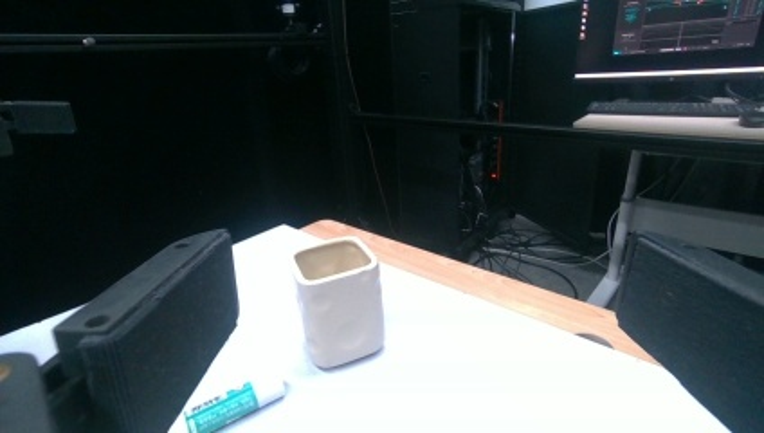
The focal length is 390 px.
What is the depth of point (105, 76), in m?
1.086
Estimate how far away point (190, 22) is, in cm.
123.6
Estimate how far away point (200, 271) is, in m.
0.078
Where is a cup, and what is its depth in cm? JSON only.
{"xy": [330, 302], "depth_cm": 36.6}
